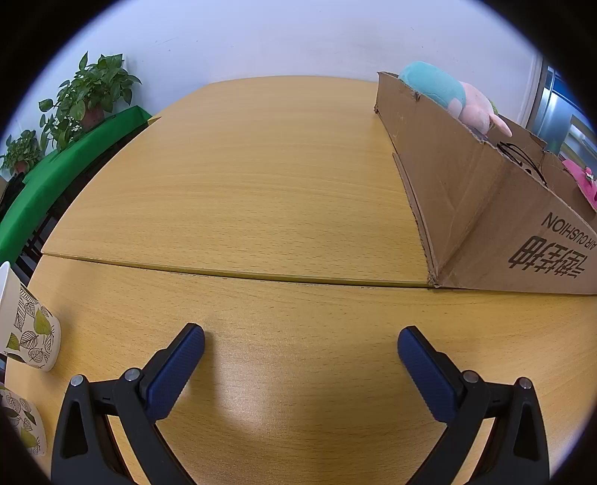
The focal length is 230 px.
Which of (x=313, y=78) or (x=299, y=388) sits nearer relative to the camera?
(x=299, y=388)

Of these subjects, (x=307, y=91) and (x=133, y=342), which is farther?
(x=307, y=91)

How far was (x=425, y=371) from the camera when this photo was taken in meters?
0.074

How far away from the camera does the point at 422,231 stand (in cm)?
14.9

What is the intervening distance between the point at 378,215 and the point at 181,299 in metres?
0.147

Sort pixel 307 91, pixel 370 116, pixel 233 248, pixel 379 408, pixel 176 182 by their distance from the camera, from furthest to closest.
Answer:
pixel 307 91 > pixel 370 116 > pixel 176 182 > pixel 233 248 > pixel 379 408

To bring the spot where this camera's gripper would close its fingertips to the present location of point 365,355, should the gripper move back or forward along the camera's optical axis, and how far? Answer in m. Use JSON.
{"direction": "back", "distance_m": 0.025}

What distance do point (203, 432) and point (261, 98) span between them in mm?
492

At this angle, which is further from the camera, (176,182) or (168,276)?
(176,182)

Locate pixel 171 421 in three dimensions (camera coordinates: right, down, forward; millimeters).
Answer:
(-65, 83, 81)

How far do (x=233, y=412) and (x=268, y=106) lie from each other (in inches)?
16.06

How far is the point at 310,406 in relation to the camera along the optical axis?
91 millimetres

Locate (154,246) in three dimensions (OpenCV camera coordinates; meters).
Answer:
(-0.107, -0.009, 0.145)

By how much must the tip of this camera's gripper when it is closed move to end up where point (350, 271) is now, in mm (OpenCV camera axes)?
(30, -27, 3)

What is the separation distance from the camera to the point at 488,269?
0.103 meters

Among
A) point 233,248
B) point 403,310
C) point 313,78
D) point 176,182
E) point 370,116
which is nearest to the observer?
point 403,310

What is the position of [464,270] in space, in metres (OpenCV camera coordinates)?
(0.096, 0.007, 0.109)

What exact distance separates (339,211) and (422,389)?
0.127 m

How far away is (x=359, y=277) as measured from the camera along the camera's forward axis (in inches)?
5.17

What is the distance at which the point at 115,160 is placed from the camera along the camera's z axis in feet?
0.810

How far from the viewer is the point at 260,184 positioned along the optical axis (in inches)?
7.20

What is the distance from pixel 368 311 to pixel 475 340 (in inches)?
2.96

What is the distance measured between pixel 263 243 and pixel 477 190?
0.126 metres

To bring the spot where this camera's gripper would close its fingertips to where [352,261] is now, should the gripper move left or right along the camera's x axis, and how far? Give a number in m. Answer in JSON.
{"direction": "right", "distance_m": 0.032}

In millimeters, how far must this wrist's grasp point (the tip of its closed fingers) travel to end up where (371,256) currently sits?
58

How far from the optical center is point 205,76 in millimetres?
576

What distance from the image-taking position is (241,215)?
16.1 cm
